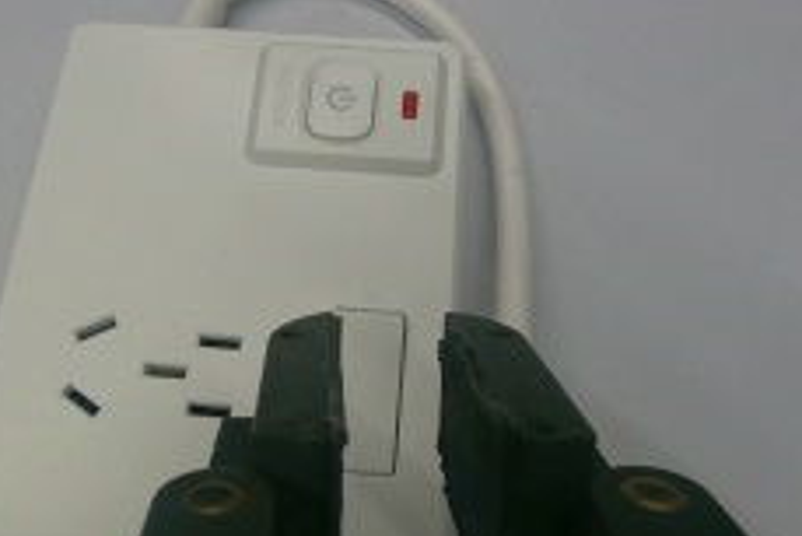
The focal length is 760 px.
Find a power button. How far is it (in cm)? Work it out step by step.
Location: (344, 78)
Opposite edges: (311, 97), (374, 104)
Apparent span = sqrt((374 - 311)**2 + (104 - 97)**2) = 63 px
Real span ~ 1.3 cm
Distance = focal length * real span / apparent span = 760 * 1.3 / 63 = 15.7 cm
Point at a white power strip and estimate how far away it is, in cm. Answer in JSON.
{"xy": [246, 197], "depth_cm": 14.8}
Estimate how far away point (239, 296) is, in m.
0.142
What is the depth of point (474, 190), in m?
0.170
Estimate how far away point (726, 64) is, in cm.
18.2
